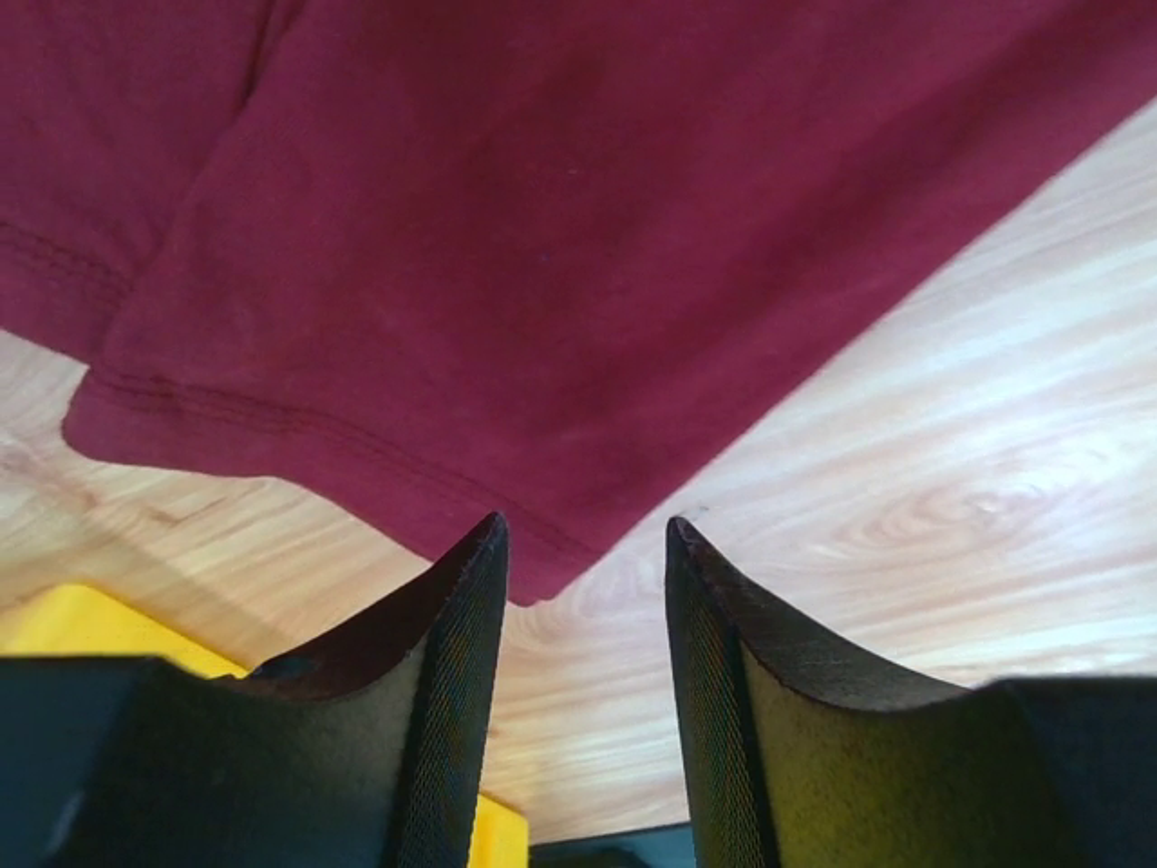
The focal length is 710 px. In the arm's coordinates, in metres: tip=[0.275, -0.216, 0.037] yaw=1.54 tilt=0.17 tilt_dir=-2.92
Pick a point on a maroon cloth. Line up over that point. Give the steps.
Maroon cloth: pixel (431, 263)
Spot straight below the gripper: (590, 458)
Error right in the picture ≈ -0.032 m
Error up in the picture ≈ 0.050 m
Picture right, in the arm's axes = (cos(yaw), sin(yaw)) = (cos(1.54), sin(1.54)) = (0.031, 1.000)
Picture up, in the arm's axes = (-sin(yaw), cos(yaw)) = (-1.000, 0.031)
Move = error right × picture right + error up × picture up = -0.032 × (0.031, 1.000) + 0.050 × (-1.000, 0.031) = (-0.051, -0.030) m
Target = tip + move = (0.275, -0.216) + (-0.051, -0.030) = (0.224, -0.246) m
Distance to move = √((-0.051)² + (-0.030)²) = 0.059 m
Lined up to begin with (within 0.02 m)? 0.059 ≥ 0.02, so no
